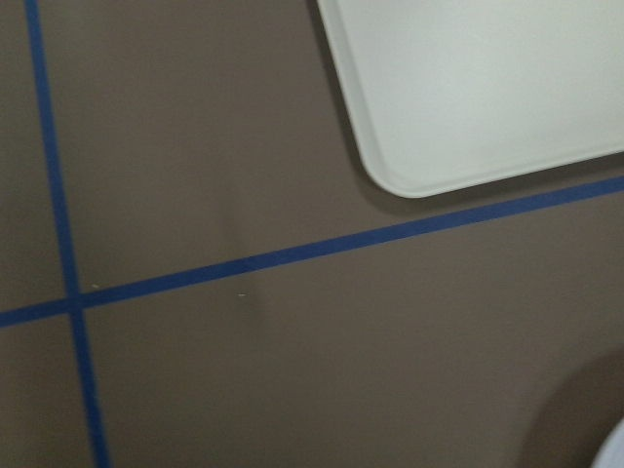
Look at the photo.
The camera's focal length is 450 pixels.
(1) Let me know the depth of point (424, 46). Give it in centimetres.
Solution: ~33.3 centimetres
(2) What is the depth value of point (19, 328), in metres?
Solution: ~0.306 metres
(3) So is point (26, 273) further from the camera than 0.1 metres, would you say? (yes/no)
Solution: Yes
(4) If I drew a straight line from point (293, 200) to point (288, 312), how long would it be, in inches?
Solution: ~3.0 inches
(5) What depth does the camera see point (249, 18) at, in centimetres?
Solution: ~34.2 centimetres
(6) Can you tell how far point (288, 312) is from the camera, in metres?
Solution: ~0.303 metres
